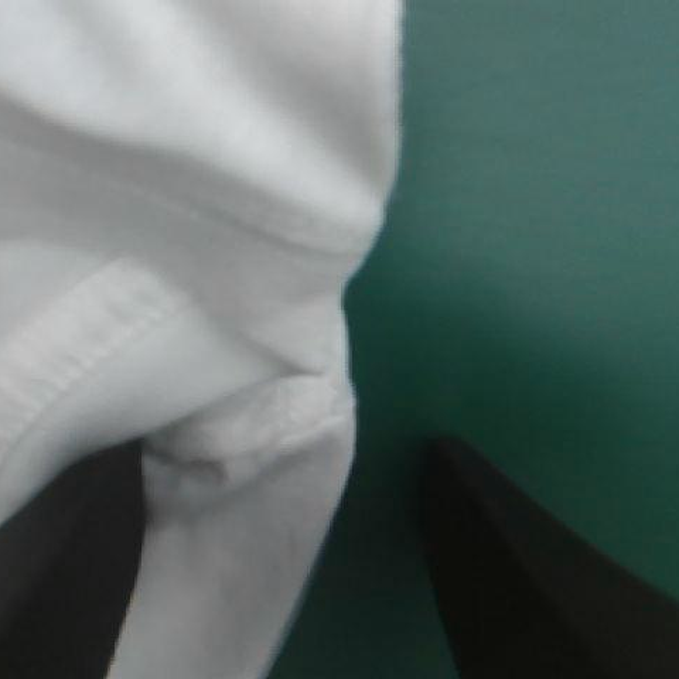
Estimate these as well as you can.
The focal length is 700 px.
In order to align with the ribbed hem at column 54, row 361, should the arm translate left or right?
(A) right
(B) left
B
